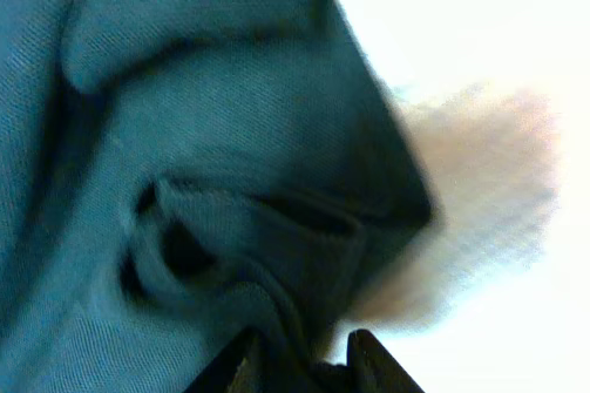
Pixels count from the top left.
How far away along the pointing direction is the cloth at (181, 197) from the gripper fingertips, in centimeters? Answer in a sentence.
Projected onto the approach axis, the distance from the fingertips to the cloth at (181, 197) comes to 2.8 cm.
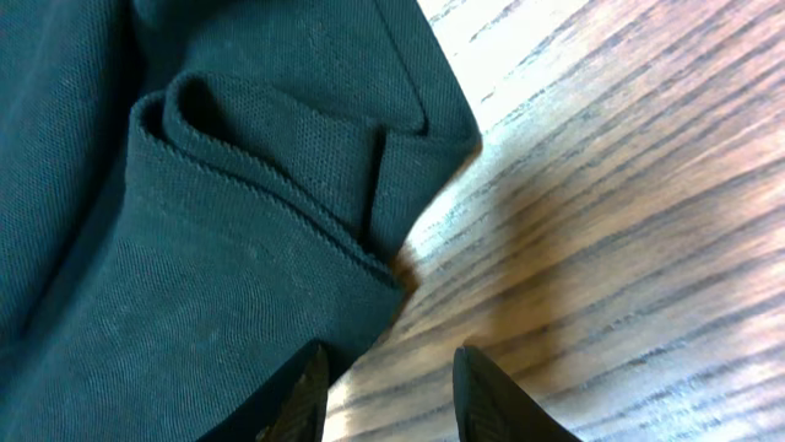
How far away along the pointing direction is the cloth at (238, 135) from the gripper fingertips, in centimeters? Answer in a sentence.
Projected onto the approach axis, the distance from the fingertips to the cloth at (238, 135) comes to 2.6 cm.
